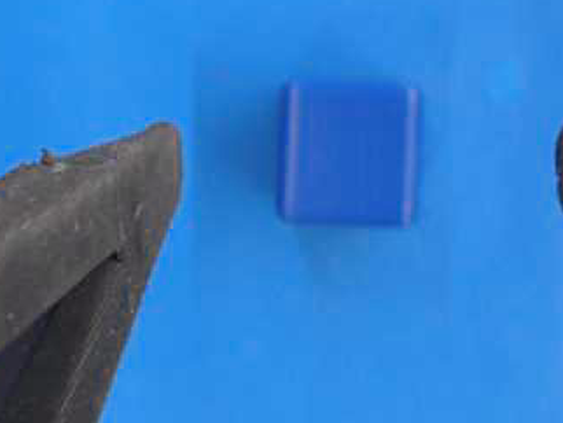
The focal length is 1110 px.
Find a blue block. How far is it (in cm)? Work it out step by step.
Pixel: (347, 156)
Edges: (345, 225), (350, 83)
Span in pixels = sqrt((350 - 345)**2 + (225 - 83)**2) = 142 px
Real span ~ 4.0 cm
Depth = focal length * real span / span in pixels = 1110 * 4.0 / 142 = 31.3 cm
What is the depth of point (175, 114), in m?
0.349
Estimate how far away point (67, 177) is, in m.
0.133
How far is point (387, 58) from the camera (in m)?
0.352
